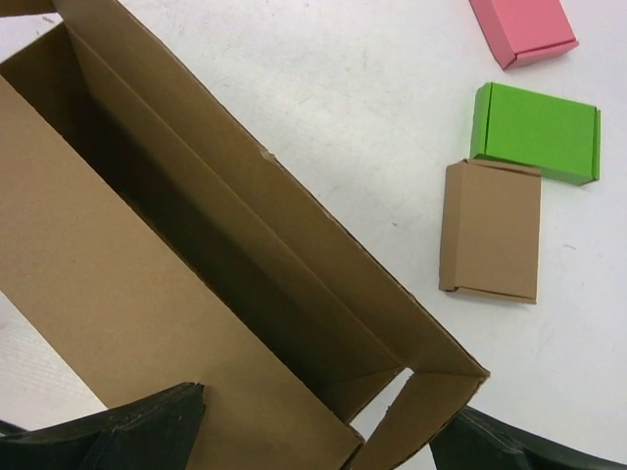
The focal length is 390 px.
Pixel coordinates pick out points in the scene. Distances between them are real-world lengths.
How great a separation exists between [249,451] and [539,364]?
13.61 inches

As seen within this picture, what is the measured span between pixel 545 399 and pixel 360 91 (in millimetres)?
359

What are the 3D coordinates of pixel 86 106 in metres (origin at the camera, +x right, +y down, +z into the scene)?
(-0.154, -0.087, 0.262)

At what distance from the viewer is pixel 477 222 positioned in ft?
1.183

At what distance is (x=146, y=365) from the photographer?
15.0 cm

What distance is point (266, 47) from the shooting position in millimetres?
386

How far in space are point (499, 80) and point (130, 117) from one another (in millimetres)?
375

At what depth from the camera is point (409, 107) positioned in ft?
1.302

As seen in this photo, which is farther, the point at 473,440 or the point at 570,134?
the point at 570,134

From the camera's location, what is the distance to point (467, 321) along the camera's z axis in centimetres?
37.6

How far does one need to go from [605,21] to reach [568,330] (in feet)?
1.165

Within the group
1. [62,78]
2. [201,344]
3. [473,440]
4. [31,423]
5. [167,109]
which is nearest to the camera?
[473,440]

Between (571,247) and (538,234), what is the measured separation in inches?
2.59

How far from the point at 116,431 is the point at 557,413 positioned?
43.2 centimetres

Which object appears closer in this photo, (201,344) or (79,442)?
(79,442)

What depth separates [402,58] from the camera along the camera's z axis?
0.403 metres

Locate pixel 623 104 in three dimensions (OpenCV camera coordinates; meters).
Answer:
(0.351, -0.146, 0.429)

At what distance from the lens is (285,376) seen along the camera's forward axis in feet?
0.497

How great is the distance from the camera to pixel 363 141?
1.267ft

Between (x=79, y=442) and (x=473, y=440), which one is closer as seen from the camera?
(x=79, y=442)

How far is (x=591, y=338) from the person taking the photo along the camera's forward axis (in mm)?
389

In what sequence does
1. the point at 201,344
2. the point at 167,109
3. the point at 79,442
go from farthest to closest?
1. the point at 167,109
2. the point at 201,344
3. the point at 79,442

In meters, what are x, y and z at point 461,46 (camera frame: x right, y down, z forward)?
(0.163, -0.202, 0.413)
